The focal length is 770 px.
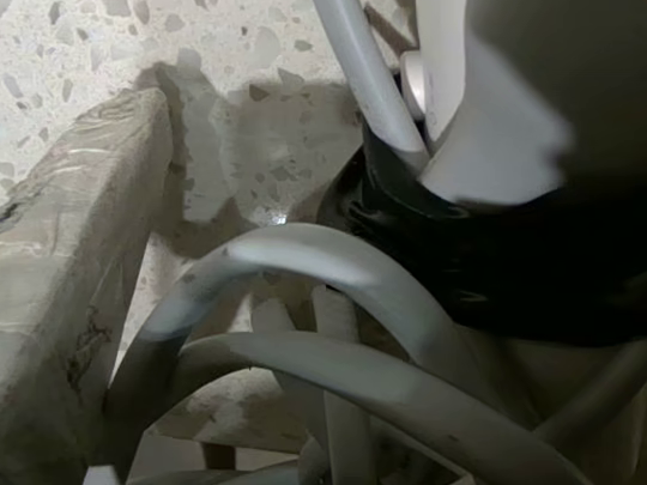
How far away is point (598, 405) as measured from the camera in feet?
0.327

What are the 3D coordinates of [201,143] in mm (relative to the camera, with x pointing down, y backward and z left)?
(-18, -137, 21)

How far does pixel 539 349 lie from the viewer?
0.100 m

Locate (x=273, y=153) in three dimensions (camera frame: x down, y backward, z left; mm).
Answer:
(-16, -135, 8)

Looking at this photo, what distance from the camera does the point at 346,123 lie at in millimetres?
130

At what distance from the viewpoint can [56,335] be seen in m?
0.088

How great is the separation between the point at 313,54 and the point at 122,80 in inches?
1.30

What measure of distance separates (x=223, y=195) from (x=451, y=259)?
0.190ft

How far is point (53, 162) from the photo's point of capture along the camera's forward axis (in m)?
0.109

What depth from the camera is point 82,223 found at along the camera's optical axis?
0.098 m

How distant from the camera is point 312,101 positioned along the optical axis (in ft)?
0.424

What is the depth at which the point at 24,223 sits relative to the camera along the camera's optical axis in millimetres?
99

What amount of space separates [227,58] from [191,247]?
39 mm

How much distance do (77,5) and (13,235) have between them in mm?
48

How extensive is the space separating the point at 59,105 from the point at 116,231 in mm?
43

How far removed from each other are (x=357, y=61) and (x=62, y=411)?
0.054 metres

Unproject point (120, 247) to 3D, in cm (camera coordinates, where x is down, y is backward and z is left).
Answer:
(0.0, -10.6, 2.7)

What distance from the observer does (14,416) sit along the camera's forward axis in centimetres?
7.9
